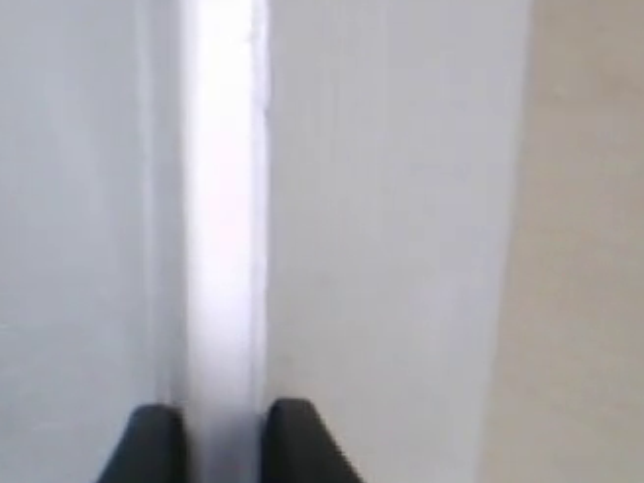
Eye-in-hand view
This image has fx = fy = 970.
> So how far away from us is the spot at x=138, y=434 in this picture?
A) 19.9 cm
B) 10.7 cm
B)
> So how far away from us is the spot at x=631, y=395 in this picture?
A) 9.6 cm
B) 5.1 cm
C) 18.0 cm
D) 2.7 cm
C)
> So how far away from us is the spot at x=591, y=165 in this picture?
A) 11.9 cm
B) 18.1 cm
B)
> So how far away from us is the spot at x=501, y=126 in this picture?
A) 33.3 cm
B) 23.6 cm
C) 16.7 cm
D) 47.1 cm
C)
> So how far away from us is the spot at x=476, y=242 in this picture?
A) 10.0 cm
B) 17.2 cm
B)
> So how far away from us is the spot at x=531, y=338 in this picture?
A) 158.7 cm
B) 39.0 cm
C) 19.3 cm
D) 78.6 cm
C)
